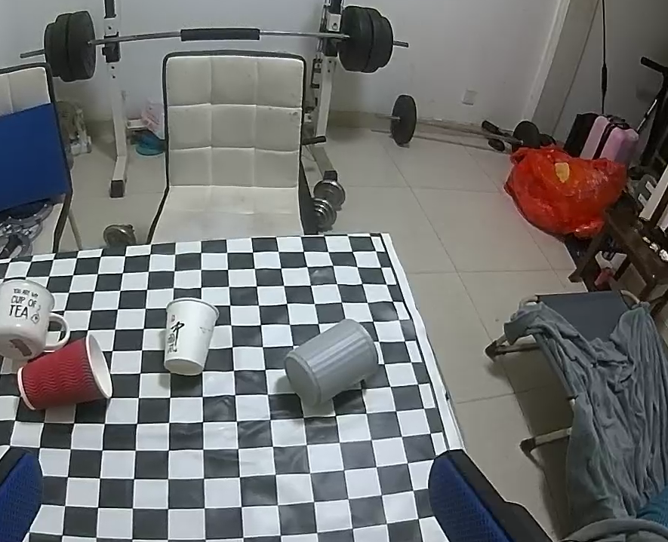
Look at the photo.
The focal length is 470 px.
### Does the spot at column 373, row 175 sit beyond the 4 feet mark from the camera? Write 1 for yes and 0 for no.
1

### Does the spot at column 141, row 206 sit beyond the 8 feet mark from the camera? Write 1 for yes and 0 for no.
0

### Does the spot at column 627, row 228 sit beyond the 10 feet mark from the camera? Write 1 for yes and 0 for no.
0

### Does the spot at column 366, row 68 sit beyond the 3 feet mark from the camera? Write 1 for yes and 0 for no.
1

